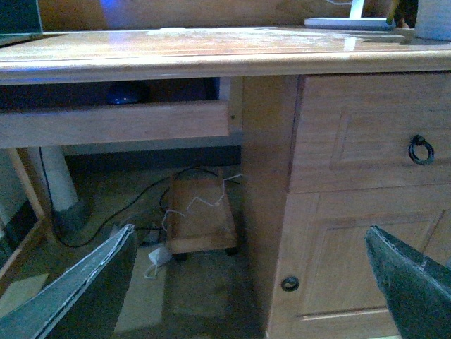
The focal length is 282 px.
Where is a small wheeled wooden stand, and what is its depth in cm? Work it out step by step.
Position in the image: (201, 215)
Edges: (168, 220), (231, 216)
Apparent size = sqrt((231 - 168)**2 + (220 - 216)**2) = 63 px
Real size ~ 24.3 cm
Depth = focal length * real size / apparent size = 282 * 24.3 / 63 = 108.8 cm
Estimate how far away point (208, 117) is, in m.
0.38
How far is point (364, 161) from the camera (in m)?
0.46
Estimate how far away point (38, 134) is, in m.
0.36
